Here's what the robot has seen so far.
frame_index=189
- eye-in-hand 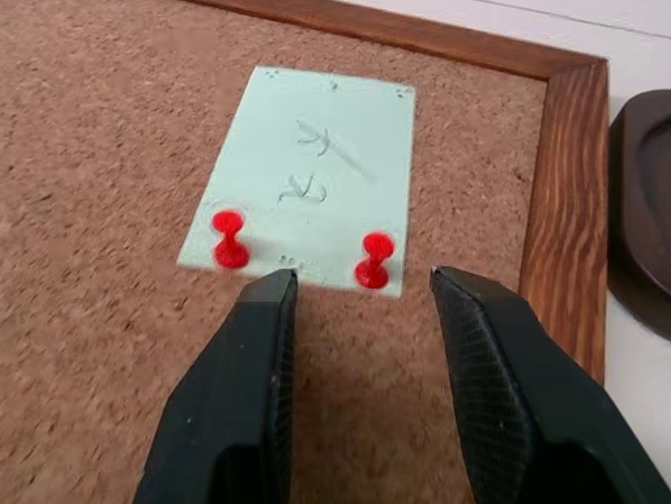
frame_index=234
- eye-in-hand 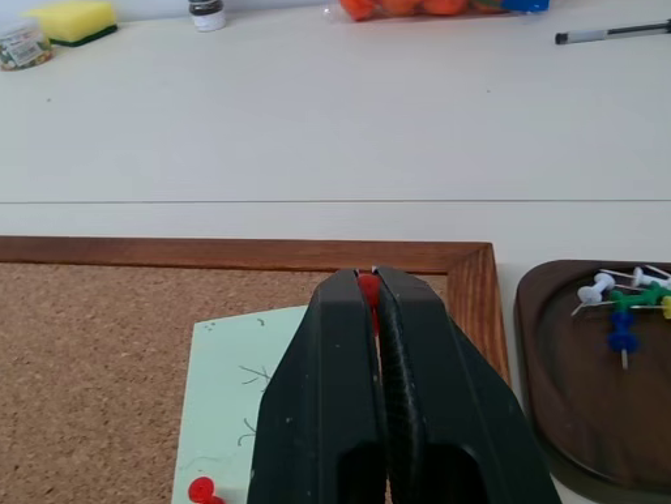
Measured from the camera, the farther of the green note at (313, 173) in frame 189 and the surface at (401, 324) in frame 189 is the green note at (313, 173) in frame 189.
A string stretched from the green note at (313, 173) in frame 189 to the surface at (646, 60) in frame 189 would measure 15 centimetres.
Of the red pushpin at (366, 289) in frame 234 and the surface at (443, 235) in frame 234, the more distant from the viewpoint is the surface at (443, 235) in frame 234.
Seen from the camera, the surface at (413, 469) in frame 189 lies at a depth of 9 centimetres.
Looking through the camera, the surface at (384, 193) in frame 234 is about 27 centimetres away.
